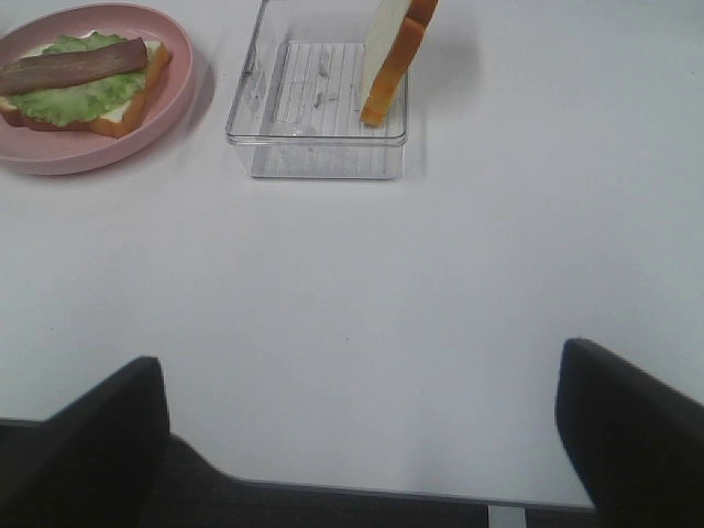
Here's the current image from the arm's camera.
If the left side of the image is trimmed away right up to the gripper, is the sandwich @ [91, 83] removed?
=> yes
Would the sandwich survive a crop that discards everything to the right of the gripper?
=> yes
